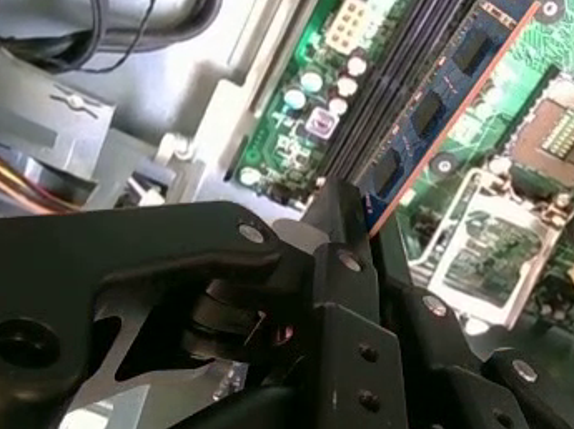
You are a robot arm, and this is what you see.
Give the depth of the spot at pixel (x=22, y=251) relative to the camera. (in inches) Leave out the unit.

3

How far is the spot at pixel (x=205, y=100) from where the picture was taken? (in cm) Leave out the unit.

29

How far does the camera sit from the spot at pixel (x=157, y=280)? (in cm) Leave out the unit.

9

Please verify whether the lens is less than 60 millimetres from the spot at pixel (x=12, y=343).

No.

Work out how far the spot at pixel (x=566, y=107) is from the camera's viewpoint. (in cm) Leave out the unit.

27

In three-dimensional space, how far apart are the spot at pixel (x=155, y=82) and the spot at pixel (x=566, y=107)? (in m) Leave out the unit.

0.17

